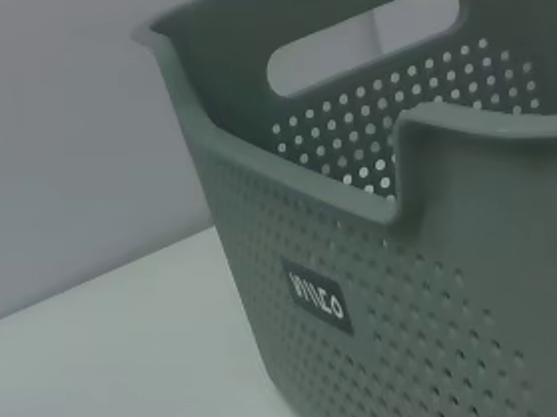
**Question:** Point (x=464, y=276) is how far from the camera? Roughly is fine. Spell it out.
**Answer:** thirty-five centimetres

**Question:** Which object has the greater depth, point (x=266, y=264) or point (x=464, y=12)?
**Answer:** point (x=464, y=12)

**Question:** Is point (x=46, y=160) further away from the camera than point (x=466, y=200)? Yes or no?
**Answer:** yes

